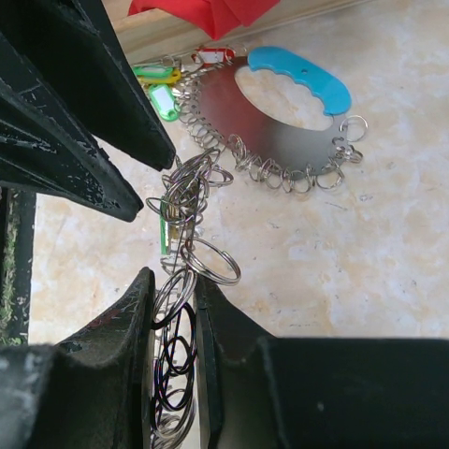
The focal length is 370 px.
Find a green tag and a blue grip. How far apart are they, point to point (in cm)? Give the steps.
Green tag: pixel (161, 94), depth ≈ 38.0 cm
Blue grip: pixel (277, 60), depth ≈ 36.9 cm
Gap across the image ≈ 12.2 cm
Depth gap = 38.0 - 36.9 = 1.1 cm
Distance = √(gap across the image² + depth gap²) = √(12.2² + 1.1²) = 12.2 cm
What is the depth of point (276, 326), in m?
0.29
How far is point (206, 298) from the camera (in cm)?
10.9
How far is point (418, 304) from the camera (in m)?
0.28
